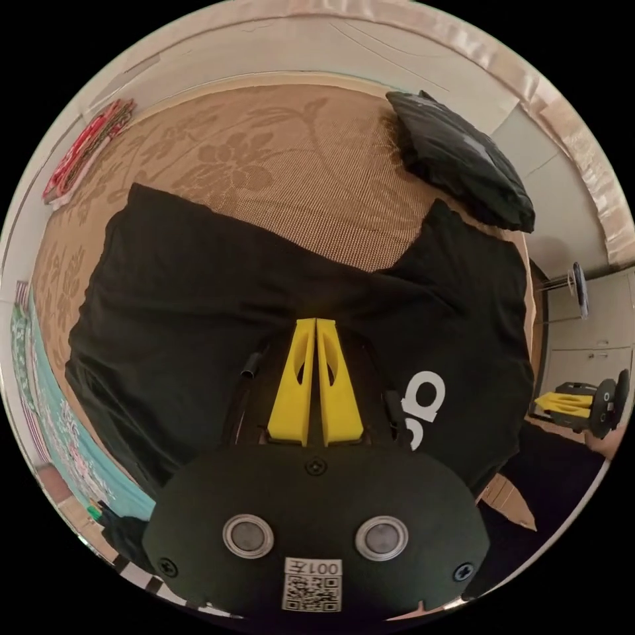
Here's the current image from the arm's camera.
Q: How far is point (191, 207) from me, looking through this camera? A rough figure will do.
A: Maybe 22 cm.
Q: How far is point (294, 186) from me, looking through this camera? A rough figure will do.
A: Maybe 24 cm.
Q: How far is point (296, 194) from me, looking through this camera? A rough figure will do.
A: Maybe 23 cm.
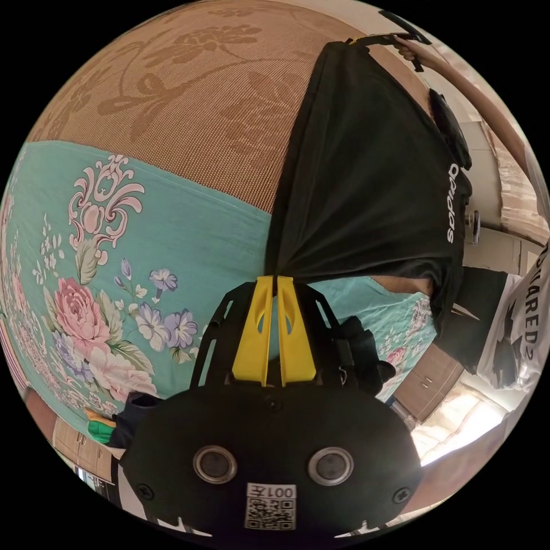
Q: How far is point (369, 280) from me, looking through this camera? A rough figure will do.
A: Maybe 26 cm.
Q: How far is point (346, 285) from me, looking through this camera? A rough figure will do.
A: Maybe 24 cm.
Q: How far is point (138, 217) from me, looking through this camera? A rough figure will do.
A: Maybe 13 cm.
